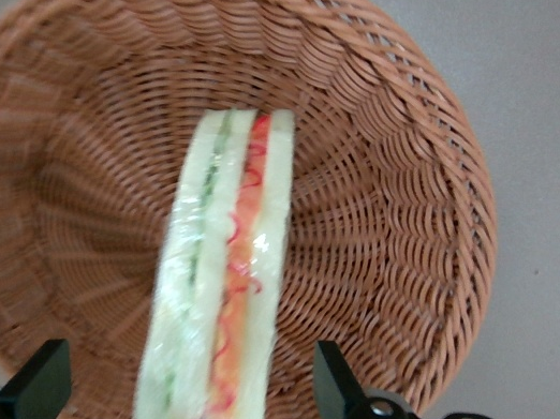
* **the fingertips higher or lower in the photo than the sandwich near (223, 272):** lower
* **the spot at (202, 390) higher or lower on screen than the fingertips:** lower
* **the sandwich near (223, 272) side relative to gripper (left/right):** right
